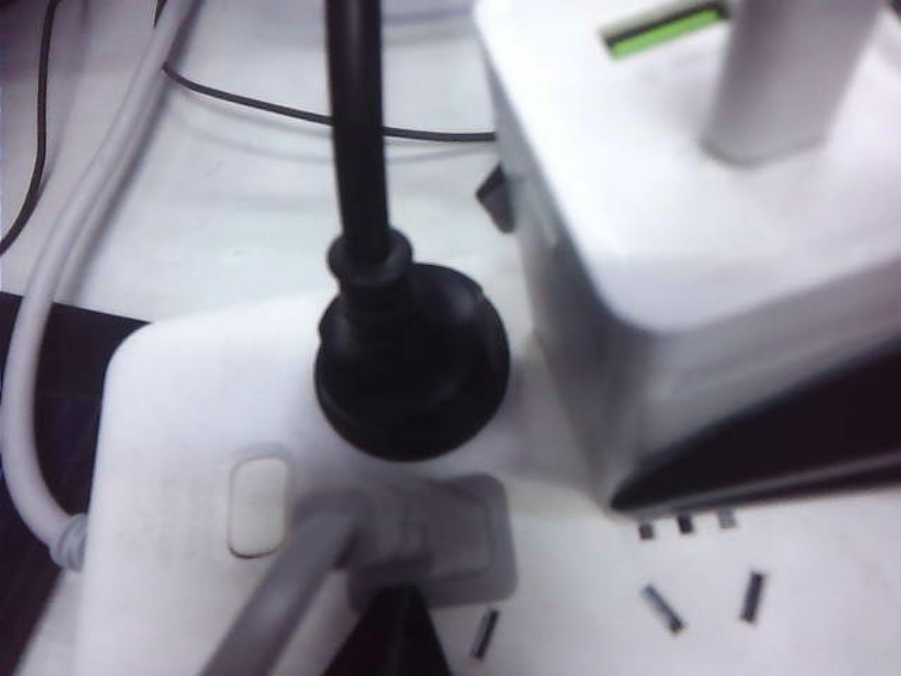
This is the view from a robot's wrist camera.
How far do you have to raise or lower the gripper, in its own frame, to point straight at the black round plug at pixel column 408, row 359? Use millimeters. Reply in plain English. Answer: The TCP, moving up or down in the gripper frame to center on the black round plug at pixel column 408, row 359, needs to go 27 mm up.
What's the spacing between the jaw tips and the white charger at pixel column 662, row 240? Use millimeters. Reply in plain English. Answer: The gap from the gripper tips to the white charger at pixel column 662, row 240 is around 68 mm.
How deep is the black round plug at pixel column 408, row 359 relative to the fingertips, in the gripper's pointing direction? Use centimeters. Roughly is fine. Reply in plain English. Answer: In the gripper's forward direction, the gap from the tips to the black round plug at pixel column 408, row 359 measures 2 cm.
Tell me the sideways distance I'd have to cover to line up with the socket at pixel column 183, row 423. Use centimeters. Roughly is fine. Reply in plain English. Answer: The TCP must translate sideways to align with the socket at pixel column 183, row 423, by 5 cm left.
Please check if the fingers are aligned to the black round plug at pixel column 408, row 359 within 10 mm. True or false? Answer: False.
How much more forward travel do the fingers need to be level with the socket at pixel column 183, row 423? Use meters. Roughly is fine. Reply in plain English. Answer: The axial distance from the jaws to the socket at pixel column 183, row 423 is 0.04 m.
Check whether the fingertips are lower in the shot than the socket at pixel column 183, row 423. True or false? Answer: True.
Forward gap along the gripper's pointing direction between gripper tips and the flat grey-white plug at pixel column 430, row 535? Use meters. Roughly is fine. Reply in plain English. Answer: For the fingertips to be even with the flat grey-white plug at pixel column 430, row 535, the arm must advance 0.01 m.
